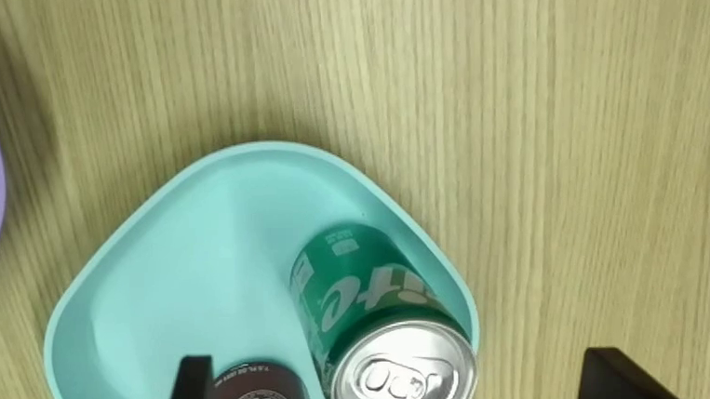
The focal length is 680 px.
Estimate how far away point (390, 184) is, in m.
0.32
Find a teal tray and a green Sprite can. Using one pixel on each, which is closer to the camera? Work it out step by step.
Teal tray: pixel (178, 292), depth: about 33.5 cm
Green Sprite can: pixel (389, 343), depth: about 23.7 cm
Depths: 23.7 < 33.5
Closer: green Sprite can
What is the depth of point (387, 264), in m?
0.28
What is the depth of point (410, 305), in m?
0.24
